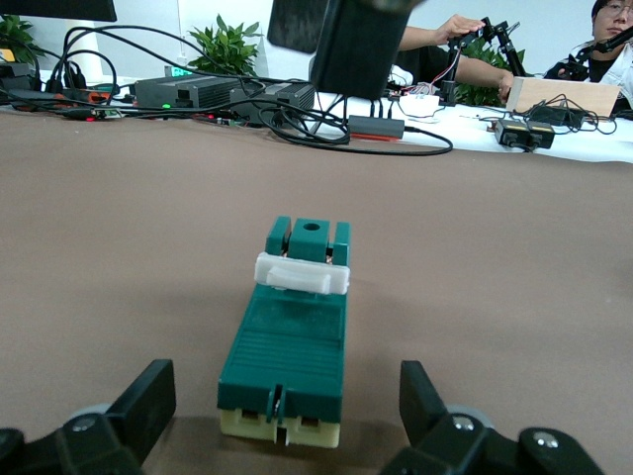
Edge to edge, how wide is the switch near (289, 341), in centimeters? 4.3 centimeters
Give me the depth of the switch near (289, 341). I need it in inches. Around 5.9 inches.
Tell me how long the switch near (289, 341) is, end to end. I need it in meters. Maybe 0.098 meters.
